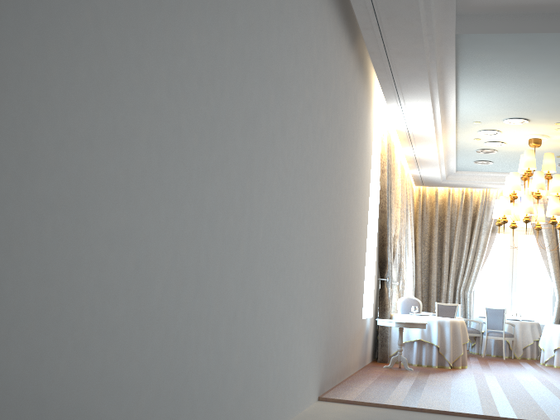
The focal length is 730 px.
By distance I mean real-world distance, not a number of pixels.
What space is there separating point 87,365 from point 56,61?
1176 millimetres

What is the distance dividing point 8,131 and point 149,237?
118 centimetres

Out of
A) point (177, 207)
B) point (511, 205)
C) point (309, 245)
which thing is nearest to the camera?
point (177, 207)

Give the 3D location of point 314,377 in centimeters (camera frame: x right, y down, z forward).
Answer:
(36, 173, 762)

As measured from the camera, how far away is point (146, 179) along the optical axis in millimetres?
3338

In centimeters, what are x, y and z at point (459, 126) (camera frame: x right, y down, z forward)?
(329, -152, 1343)

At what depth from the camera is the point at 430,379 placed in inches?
413

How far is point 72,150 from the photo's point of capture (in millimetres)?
2689

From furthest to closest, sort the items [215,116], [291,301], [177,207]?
1. [291,301]
2. [215,116]
3. [177,207]

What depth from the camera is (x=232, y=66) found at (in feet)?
14.7

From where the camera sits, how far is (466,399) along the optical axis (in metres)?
8.58

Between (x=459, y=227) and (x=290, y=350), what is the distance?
13004 millimetres

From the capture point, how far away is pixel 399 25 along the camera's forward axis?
798cm

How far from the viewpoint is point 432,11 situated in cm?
781

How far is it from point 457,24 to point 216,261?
574 centimetres

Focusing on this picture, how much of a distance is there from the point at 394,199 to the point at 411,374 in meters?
3.82

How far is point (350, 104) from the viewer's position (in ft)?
29.9

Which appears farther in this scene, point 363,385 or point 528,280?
point 528,280

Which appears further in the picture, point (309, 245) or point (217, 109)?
point (309, 245)

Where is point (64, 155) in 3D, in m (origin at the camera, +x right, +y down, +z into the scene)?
(-0.78, -0.20, 2.64)

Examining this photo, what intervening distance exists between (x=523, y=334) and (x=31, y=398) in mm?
15532

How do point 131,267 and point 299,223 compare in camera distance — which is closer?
point 131,267

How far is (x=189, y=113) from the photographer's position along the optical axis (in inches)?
150
